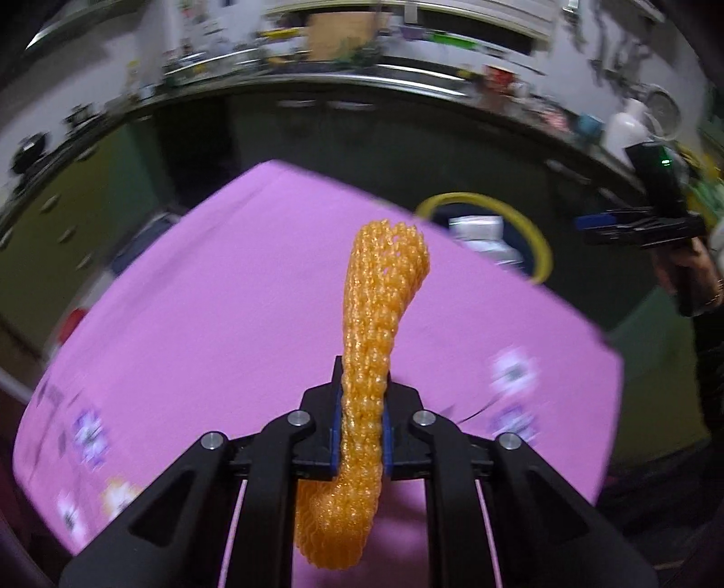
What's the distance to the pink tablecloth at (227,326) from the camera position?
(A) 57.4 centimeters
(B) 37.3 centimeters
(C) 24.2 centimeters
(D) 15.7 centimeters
(C)
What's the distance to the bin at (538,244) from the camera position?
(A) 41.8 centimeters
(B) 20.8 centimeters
(A)
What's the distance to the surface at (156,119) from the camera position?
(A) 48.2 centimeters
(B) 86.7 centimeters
(B)
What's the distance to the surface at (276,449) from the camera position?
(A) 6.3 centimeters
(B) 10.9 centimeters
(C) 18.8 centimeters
(A)
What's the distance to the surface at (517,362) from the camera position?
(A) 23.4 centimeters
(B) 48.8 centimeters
(A)
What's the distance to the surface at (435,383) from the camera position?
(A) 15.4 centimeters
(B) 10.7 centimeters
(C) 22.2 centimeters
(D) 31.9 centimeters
(C)
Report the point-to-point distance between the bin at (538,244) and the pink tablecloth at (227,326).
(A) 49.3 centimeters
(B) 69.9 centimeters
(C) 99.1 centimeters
(A)
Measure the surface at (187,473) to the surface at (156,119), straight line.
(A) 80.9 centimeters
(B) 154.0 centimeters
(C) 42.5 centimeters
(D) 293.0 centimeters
(B)
